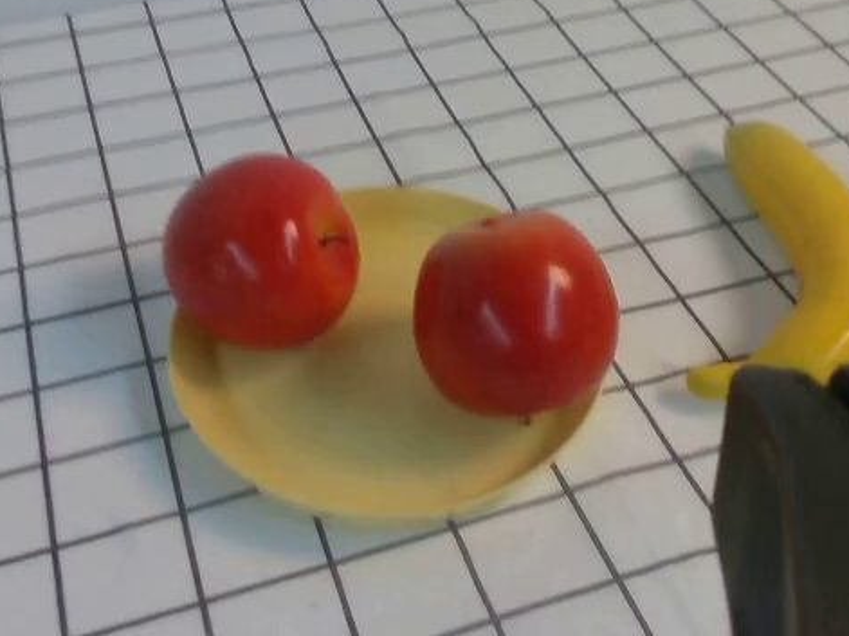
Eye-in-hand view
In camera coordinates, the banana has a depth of 0.47 metres.
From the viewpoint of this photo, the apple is 0.42 metres away.
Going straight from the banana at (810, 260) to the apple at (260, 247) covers 0.23 metres.
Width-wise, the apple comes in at 0.08 metres.
